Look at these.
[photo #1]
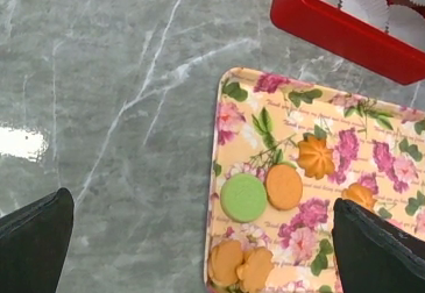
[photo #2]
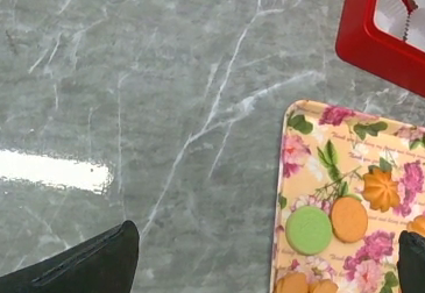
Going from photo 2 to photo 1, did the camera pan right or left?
right
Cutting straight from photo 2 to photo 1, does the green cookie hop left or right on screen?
left
